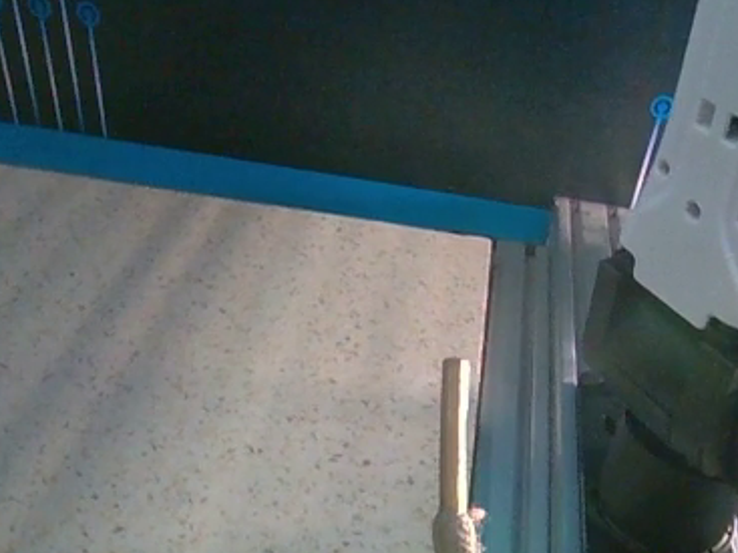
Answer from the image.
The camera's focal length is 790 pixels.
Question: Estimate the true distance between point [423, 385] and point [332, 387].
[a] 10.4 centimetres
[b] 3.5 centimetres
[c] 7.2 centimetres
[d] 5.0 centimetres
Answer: [d] 5.0 centimetres

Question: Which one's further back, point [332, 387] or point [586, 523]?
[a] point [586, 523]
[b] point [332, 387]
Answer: [b] point [332, 387]

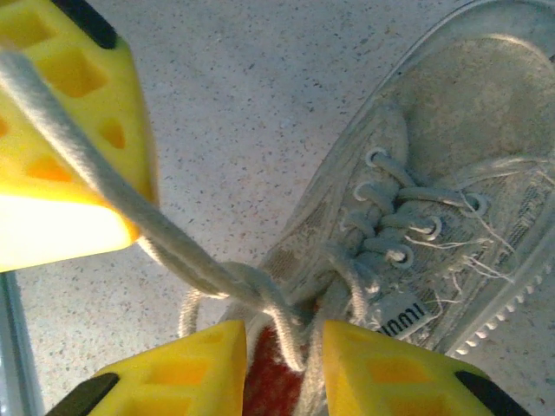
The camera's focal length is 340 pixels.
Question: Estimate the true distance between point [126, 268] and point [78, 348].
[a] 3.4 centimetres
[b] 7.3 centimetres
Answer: [b] 7.3 centimetres

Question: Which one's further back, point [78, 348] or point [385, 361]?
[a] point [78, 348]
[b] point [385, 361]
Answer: [a] point [78, 348]

